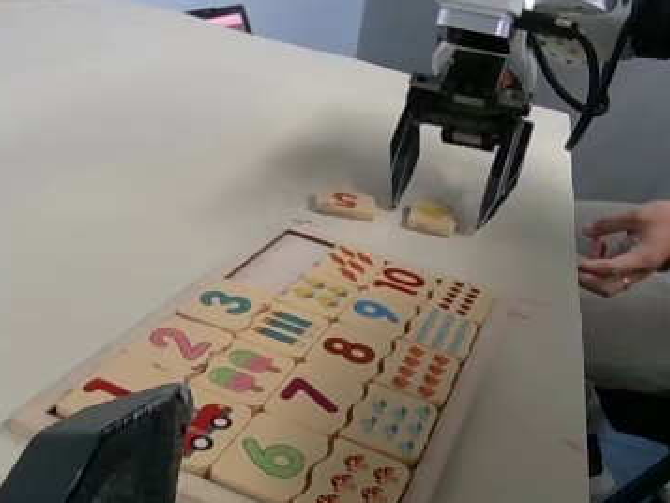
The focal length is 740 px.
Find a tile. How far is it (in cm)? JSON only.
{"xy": [269, 460], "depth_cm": 23.4}
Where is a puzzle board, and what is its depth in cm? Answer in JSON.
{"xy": [331, 361], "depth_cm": 28.9}
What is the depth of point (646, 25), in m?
0.449
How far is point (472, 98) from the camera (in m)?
0.447
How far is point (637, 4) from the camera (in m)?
0.444
